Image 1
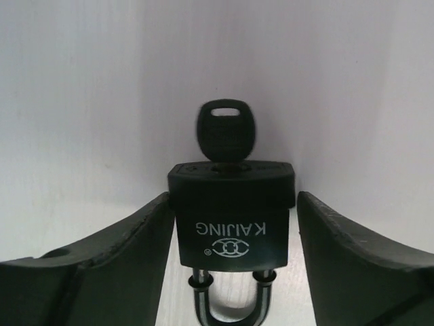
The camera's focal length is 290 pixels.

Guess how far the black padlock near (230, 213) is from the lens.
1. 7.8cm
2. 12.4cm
2. 12.4cm
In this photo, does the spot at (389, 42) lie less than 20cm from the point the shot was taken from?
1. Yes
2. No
1. Yes
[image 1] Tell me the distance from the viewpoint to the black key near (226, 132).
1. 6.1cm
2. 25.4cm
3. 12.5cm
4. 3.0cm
3. 12.5cm
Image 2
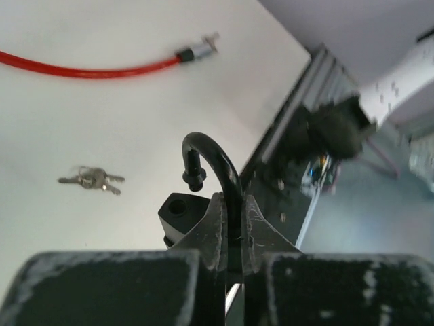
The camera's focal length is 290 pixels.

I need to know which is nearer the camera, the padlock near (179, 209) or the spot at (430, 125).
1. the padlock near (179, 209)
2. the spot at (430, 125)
1. the padlock near (179, 209)
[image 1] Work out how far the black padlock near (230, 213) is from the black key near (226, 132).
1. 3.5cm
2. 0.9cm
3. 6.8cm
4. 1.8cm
1. 3.5cm
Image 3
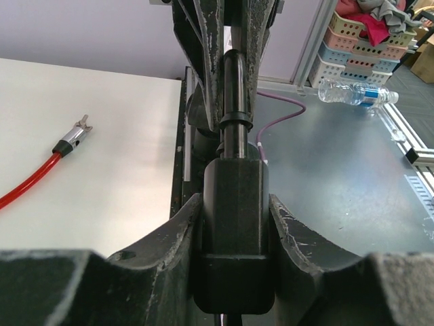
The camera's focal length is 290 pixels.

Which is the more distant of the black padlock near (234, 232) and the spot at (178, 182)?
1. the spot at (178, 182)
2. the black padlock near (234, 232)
1. the spot at (178, 182)
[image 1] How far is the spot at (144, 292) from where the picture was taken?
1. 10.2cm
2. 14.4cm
1. 10.2cm
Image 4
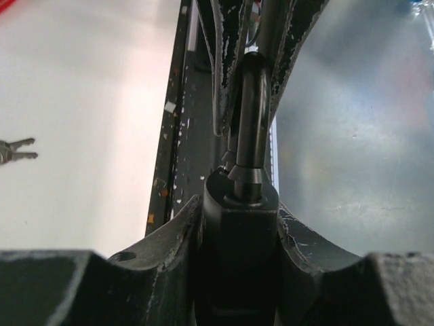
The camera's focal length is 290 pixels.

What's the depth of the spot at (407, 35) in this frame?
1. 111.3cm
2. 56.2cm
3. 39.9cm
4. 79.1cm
2. 56.2cm
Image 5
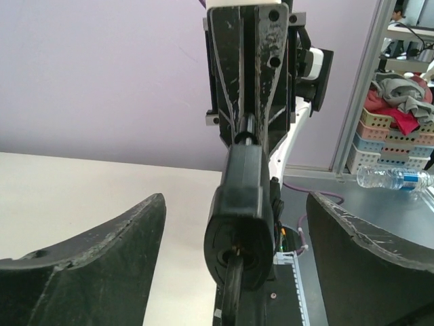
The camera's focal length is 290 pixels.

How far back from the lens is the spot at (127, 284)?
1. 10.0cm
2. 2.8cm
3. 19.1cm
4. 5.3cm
1. 10.0cm
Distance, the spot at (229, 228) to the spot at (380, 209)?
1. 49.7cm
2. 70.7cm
2. 70.7cm
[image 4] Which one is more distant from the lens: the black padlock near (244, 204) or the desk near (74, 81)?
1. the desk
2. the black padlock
1. the desk
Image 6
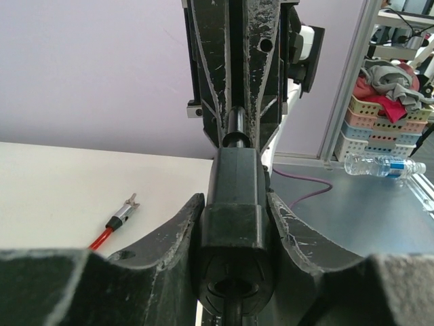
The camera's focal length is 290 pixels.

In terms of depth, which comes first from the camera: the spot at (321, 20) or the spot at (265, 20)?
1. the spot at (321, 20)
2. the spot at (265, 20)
2. the spot at (265, 20)
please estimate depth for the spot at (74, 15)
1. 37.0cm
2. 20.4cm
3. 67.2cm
3. 67.2cm
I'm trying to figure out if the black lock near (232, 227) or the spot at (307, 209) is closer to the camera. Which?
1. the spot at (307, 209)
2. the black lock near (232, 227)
2. the black lock near (232, 227)
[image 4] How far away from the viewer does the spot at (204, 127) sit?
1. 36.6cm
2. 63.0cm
1. 36.6cm
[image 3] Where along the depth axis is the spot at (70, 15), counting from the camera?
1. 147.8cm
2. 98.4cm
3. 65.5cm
3. 65.5cm
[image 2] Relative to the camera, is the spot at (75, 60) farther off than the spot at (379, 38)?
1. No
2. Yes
1. No
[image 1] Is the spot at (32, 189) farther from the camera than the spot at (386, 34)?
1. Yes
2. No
1. Yes
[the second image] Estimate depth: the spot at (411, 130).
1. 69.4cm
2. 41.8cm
1. 69.4cm
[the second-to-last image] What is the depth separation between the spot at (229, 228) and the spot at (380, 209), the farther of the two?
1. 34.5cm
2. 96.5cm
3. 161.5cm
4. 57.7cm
4. 57.7cm
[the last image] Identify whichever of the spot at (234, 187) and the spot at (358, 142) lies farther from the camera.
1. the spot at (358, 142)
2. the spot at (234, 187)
1. the spot at (358, 142)
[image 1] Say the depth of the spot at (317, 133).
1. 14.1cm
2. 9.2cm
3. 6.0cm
1. 14.1cm
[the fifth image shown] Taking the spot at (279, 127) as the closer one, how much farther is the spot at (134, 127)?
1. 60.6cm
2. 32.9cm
1. 60.6cm
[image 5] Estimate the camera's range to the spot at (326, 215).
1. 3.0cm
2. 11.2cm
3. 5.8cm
2. 11.2cm
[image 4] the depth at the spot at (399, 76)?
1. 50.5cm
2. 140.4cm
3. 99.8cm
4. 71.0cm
1. 50.5cm
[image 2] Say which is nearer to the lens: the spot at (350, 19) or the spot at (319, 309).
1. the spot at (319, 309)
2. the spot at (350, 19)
1. the spot at (319, 309)
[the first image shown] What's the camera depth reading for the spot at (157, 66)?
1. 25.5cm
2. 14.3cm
2. 14.3cm
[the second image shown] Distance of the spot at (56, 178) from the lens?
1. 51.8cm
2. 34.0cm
2. 34.0cm
